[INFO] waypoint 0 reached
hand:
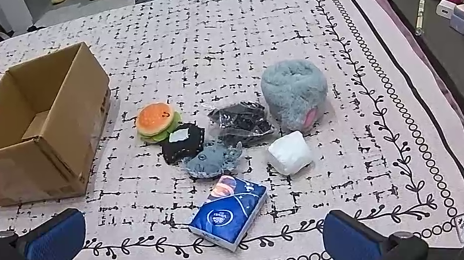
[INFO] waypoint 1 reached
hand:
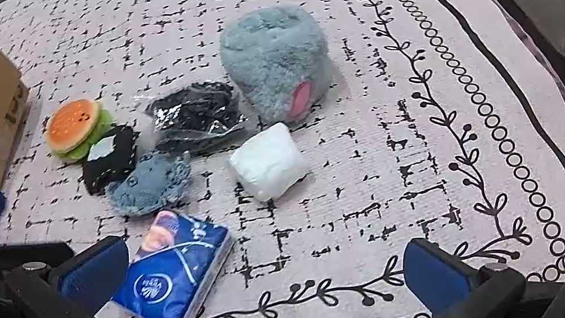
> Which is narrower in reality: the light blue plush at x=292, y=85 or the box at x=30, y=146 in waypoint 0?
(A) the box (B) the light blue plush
(B)
